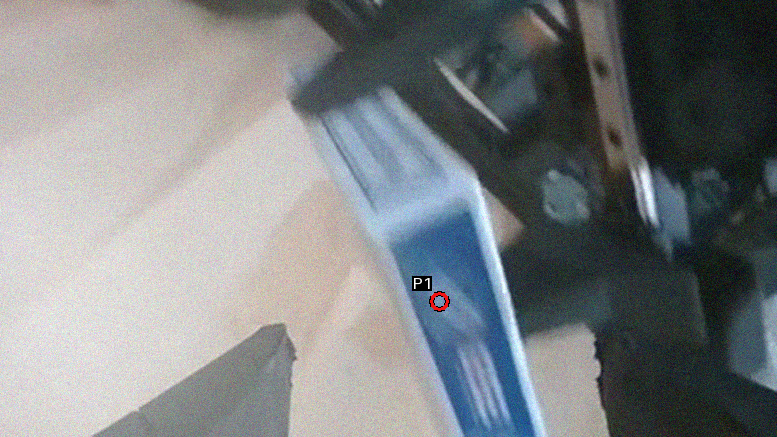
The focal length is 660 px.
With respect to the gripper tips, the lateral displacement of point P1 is 3 mm to the left.
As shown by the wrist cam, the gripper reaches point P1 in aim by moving up.
